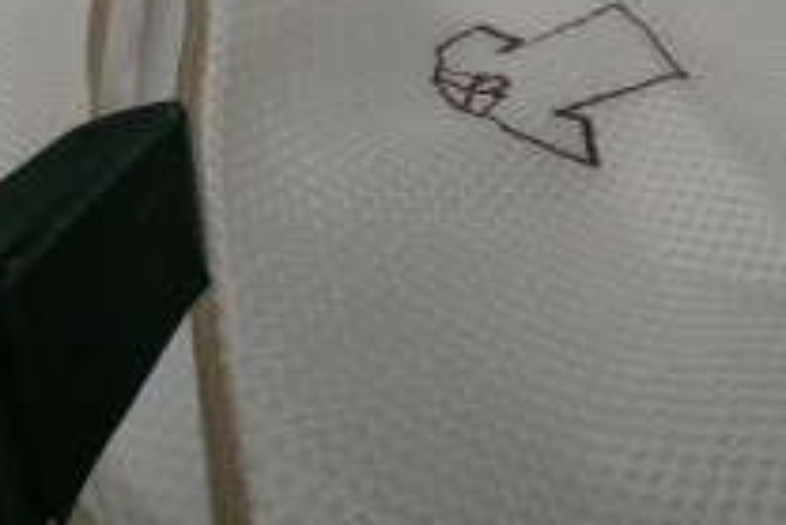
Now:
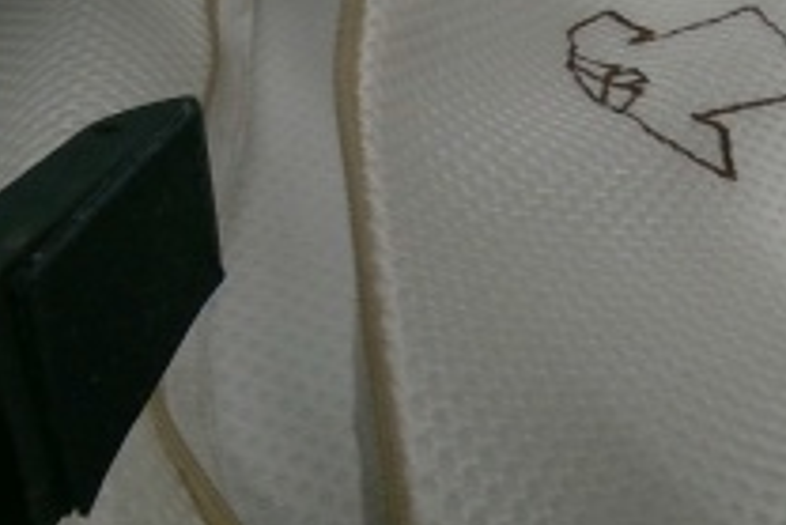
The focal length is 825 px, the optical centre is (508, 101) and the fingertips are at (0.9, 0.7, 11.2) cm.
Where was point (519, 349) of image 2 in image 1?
[363, 339]
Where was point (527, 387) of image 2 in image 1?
[369, 372]
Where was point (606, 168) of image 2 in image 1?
[462, 168]
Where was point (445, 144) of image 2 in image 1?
[295, 162]
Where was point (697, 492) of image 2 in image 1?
[544, 453]
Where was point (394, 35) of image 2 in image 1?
[237, 68]
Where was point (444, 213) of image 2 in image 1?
[288, 224]
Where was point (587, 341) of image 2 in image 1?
[437, 326]
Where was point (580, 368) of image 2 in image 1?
[427, 351]
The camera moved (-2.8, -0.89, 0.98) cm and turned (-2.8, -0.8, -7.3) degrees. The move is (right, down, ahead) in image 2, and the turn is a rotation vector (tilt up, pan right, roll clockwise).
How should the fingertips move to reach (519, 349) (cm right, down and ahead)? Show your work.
Same point in image 1: (363, 339)
Lens distortion: small
Corrected for the turn = (363, 339) rotated by (2.8, 0.8, 7.3) degrees = (350, 276)
Parallax in x = 350 - 519 = -169 px
Pixels from centre = 350 - 508 = -158 px
Depth = (focal length × move right - pixels from centre × move ahead) / parallax = (825 × (-2.8) - (-158) × 0.98) / (-169) = (-2310 - (-154.84)) / (-169) = -2155.16 / (-169) = 12.8 cm
Right of the camera = (x - centre x) × depth / focal length = (519 - 508) × 12.8 / 825 = 0.2 cm
Down from the camera = (y - centre y) × depth / focal length = (349 - 101) × 12.8 / 825 = 3.8 cm
From the fingertips = (right, down, depth) - fingertips = (0.2, 3.8, 12.8) - (0.9, 0.7, 11.2) = (-0.7, 3.1, 1.6) cm
Is that point where the fingertips would close? no
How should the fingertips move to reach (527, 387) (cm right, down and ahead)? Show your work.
Same point in image 1: (369, 372)
Lens distortion: small
Corrected for the turn = (369, 372) rotated by (2.8, 0.8, 7.3) degrees = (352, 309)
Parallax in x = 352 - 527 = -175 px
Pixels from centre = 352 - 508 = -156 px
Depth = (focal length × move right - pixels from centre × move ahead) / parallax = (825 × (-2.8) - (-156) × 0.98) / (-175) = (-2310 - (-152.88)) / (-175) = -2157.12 / (-175) = 12.3 cm
Right of the camera = (x - centre x) × depth / focal length = (527 - 508) × 12.3 / 825 = 0.3 cm
Down from the camera = (y - centre y) × depth / focal length = (387 - 101) × 12.3 / 825 = 4.3 cm
From the fingertips = (right, down, depth) - fingertips = (0.3, 4.3, 12.3) - (0.9, 0.7, 11.2) = (-0.6, 3.6, 1.1) cm
Is that point where the fingertips would close? no
